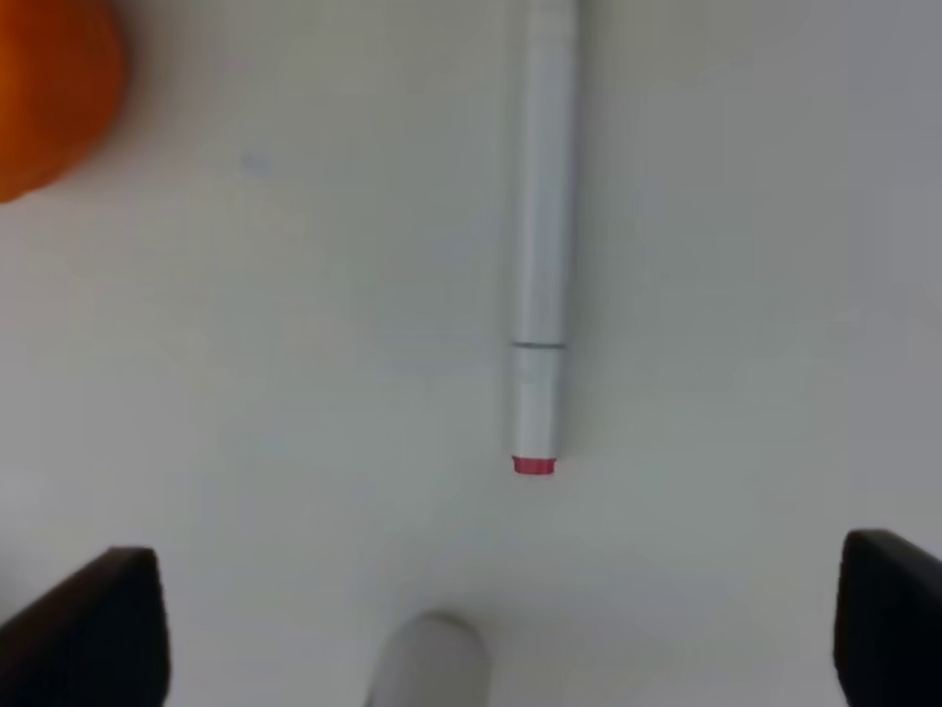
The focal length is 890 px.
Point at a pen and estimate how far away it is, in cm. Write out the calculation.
Pixel: (543, 237)
Edge pixels: (517, 235), (571, 238)
Size in pixels = √((571 - 517)² + (238 - 235)²) = 54 px
Physical size ≈ 1.6 cm
Distance from the camera = focal length · physical size / size in pixels = 890 · 1.6 / 54 = 26.4 cm
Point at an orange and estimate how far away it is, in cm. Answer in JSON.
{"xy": [44, 89], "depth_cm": 20.7}
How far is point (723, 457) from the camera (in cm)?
27.0
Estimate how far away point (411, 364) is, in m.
0.265
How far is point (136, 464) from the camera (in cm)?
26.9
